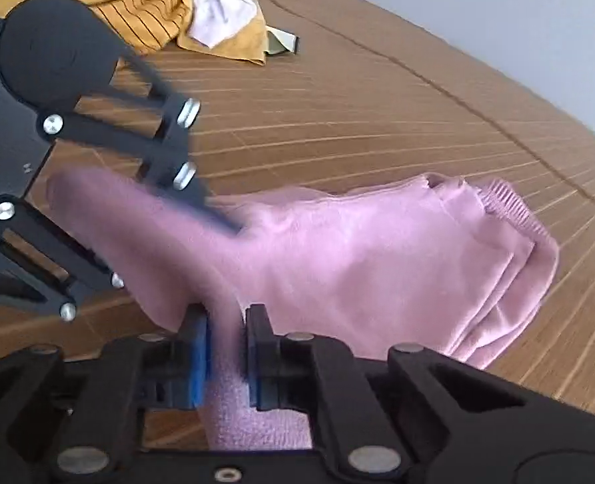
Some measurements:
**Question:** In terms of distance from the camera, does the spot at (216,483) exceed the spot at (191,355)?
[A] No
[B] Yes
**Answer:** A

**Question:** Find the depth of the spot at (294,13).
[A] 1577 millimetres
[B] 1021 millimetres
**Answer:** B

**Question:** I'd like the distance from the camera to the spot at (378,351).
[A] 432 millimetres
[B] 742 millimetres
[C] 252 millimetres
**Answer:** C

**Question:** When you look at this photo, can you tell me which of the two, the spot at (399,381) or the spot at (30,441), is positioned farther away from the camera that took it?
[A] the spot at (399,381)
[B] the spot at (30,441)
**Answer:** A

**Question:** I'd like the distance from the camera to the spot at (70,85).
[A] 104 millimetres
[B] 173 millimetres
**Answer:** B

**Question:** How far apart are the spot at (191,355) and the spot at (399,381) in real space, point to point?
[A] 27 millimetres
[B] 72 millimetres
[C] 45 millimetres
**Answer:** C

**Question:** How far does the spot at (30,441) sit from the spot at (216,483)?
[A] 51 millimetres
[B] 30 millimetres
[C] 17 millimetres
**Answer:** B

